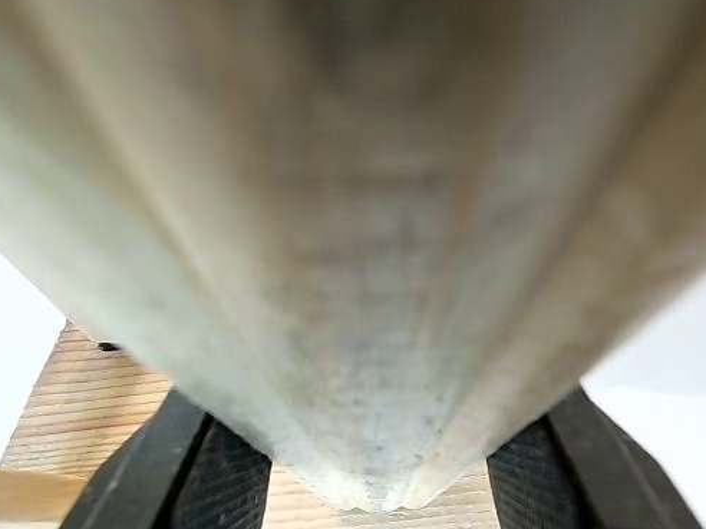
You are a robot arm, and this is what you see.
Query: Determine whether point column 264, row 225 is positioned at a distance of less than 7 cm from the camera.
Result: Yes.
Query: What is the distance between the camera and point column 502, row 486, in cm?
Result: Approx. 7.4 cm.
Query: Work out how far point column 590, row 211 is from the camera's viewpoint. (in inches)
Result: Approx. 1.6 in.
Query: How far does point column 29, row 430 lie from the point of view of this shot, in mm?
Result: Approx. 199 mm.
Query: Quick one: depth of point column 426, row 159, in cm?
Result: Approx. 3.7 cm.
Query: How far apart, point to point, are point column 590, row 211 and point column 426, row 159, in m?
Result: Approx. 0.017 m.
